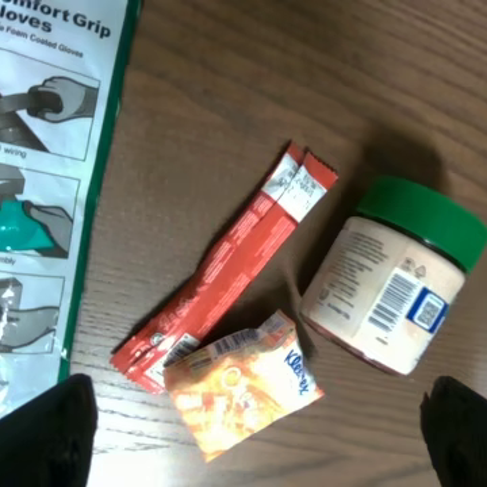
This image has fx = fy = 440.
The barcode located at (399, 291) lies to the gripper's right.
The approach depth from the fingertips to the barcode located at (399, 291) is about 10.2 centimeters.
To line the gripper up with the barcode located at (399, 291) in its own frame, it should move 6.6 centimeters to the right and 3.7 centimeters down.
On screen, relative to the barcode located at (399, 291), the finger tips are lower.
